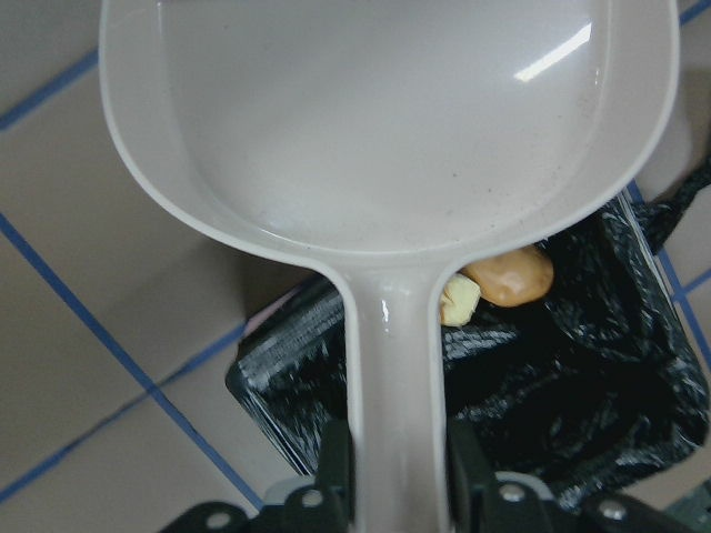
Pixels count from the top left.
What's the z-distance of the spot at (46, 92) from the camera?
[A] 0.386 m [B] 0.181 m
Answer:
A
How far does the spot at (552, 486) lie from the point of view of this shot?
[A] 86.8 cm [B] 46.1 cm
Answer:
B
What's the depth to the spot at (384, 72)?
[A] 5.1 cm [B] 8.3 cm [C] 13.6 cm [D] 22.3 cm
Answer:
D
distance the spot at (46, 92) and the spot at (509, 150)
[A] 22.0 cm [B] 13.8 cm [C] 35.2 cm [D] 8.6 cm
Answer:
C
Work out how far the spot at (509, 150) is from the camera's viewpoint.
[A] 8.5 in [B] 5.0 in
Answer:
A
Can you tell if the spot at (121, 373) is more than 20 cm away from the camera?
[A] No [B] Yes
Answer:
B
